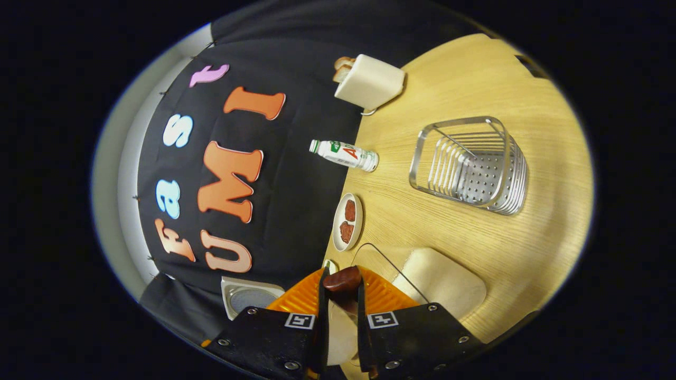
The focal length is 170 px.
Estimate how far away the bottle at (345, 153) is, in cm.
42.3
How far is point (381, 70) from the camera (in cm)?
29.8
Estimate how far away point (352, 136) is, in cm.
82.0
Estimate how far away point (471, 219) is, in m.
0.158
